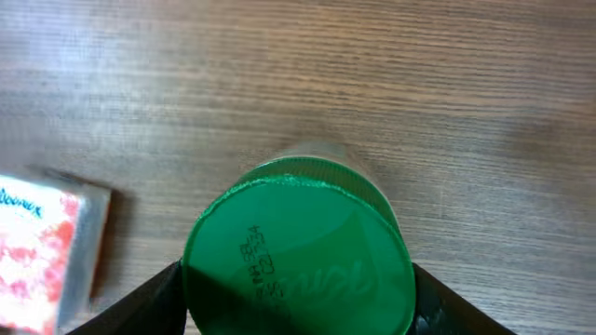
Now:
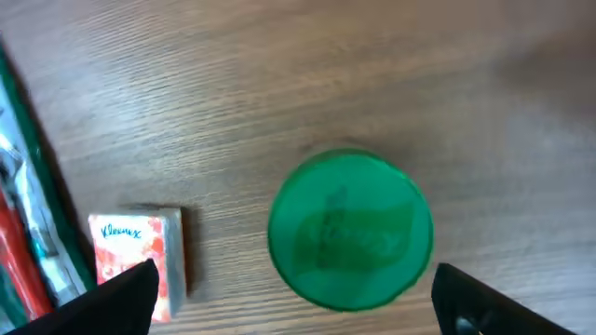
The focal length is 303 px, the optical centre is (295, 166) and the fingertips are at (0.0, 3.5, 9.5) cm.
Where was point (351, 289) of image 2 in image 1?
out of view
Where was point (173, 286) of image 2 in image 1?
[72, 287]
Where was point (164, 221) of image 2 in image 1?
[83, 202]
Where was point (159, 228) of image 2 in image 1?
[74, 210]
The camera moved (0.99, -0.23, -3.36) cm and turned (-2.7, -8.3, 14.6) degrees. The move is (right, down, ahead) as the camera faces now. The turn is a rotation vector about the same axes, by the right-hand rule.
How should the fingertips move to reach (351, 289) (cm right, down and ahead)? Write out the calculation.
Match in image 1: out of view, so can't triangulate
Estimated depth ≈ 12.0 cm
Right of the camera = (x − centre x) × depth / focal length = (351 − 295) × 12.0 / 303 = 2.2 cm
Down from the camera = (y − centre y) × depth / focal length = (289 − 166) × 12.0 / 303 = 4.9 cm
From the fingertips = (right, down, depth) − fingertips = (2.2, 4.9, 12.0) − (0.0, 3.5, 9.5) = (2.2, 1.4, 2.5) cm
Is that point where the fingertips would close? no
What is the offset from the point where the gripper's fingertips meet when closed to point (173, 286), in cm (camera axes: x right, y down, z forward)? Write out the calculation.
Match in image 1: (72, 287)
Lens distortion: small, but the parallax is too slight for a reliable depth
Estimated depth ≈ 20.1 cm
Right of the camera = (x − centre x) × depth / focal length = (173 − 295) × 20.1 / 303 = -8.1 cm
Down from the camera = (y − centre y) × depth / focal length = (286 − 166) × 20.1 / 303 = 8.0 cm
From the fingertips = (right, down, depth) − fingertips = (-8.1, 8.0, 20.1) − (0.0, 3.5, 9.5) = (-8.1, 4.5, 10.6) cm
Is that point where the fingertips would close? no
